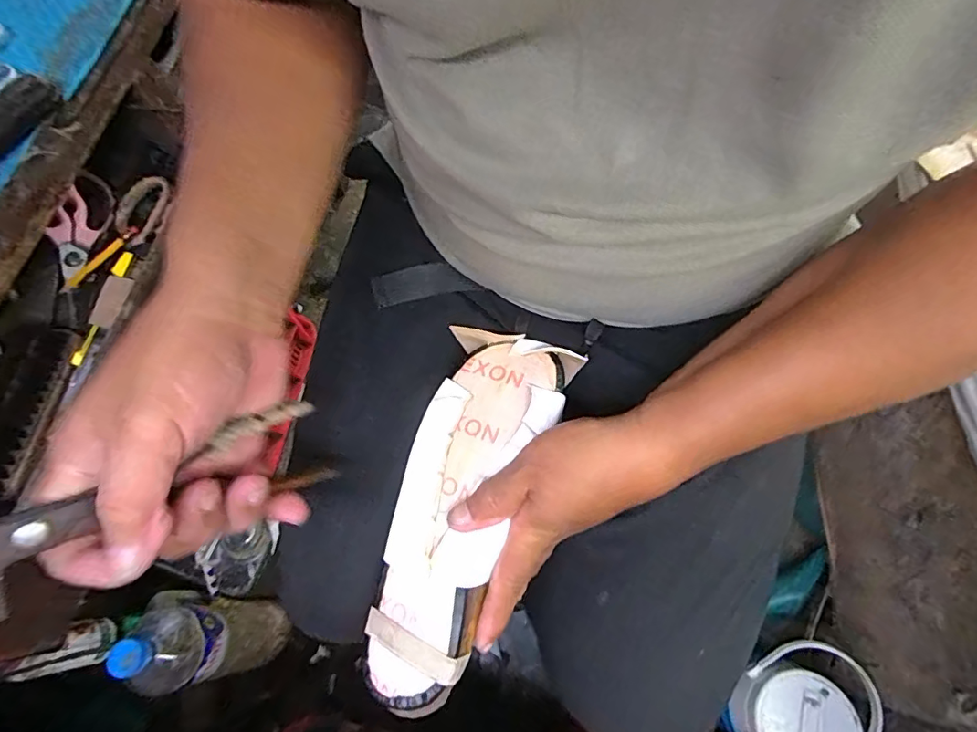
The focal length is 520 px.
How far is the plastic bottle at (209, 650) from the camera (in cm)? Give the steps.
Edge pixels: (104, 667), (286, 614)
Physical span ≈ 20.1 cm
Span in pixels = √((286 − 104)² + (667 − 614)²) = 190 px
Distance from the camera = focal length × physical span / span in pixels = 520 × 20.1 / 190 = 55.0 cm
